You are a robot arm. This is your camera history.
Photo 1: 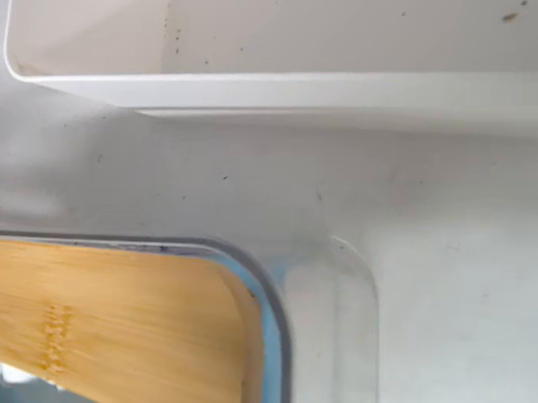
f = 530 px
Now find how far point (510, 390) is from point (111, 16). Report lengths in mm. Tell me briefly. I'd say 206 mm.
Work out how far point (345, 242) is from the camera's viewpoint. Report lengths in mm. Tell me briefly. Roughly 226 mm from the viewpoint.
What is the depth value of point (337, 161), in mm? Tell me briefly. Roughly 229 mm.
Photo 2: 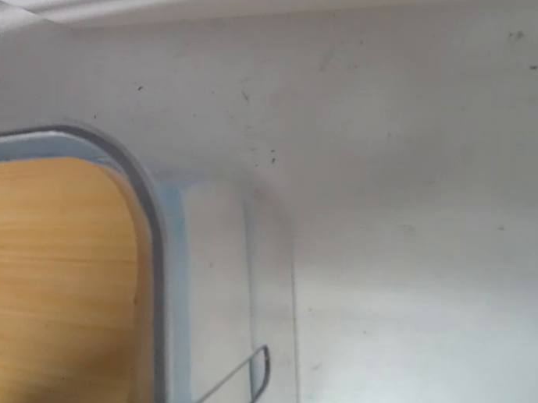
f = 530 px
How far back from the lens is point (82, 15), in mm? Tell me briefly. Its depth is about 198 mm.
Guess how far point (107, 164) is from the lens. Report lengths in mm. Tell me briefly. It's 100 mm away.
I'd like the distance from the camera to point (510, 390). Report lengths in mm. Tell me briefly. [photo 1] Looks like 203 mm.
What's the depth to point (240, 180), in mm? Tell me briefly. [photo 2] Somewhere near 197 mm.
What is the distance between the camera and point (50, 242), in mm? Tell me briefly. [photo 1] Point (50, 242) sits about 160 mm away.
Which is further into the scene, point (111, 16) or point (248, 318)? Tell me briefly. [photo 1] The farther one is point (111, 16).
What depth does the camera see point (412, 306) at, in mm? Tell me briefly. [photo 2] 183 mm from the camera.
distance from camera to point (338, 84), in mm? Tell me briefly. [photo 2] Close to 189 mm.
